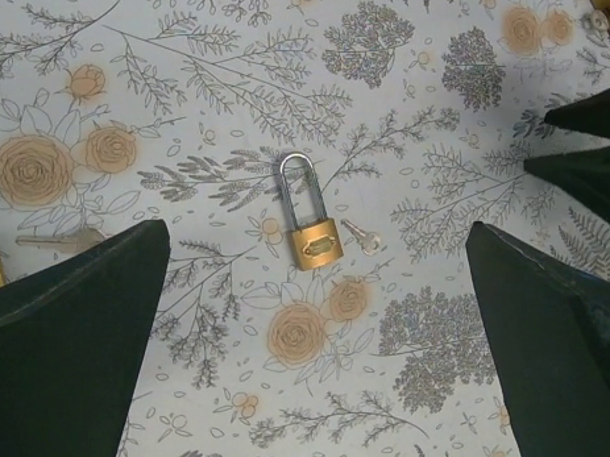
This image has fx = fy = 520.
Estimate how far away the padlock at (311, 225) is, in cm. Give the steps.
Physical size ≈ 7.3 cm
Opposite edges: (291, 153), (322, 265)
Size in pixels = √((322 − 291)² + (265 − 153)²) = 116 px
Distance from the camera = focal length × physical size / size in pixels = 520 × 7.3 / 116 = 32.7 cm
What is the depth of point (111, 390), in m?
0.112
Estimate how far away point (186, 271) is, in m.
0.304
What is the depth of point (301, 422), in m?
0.330
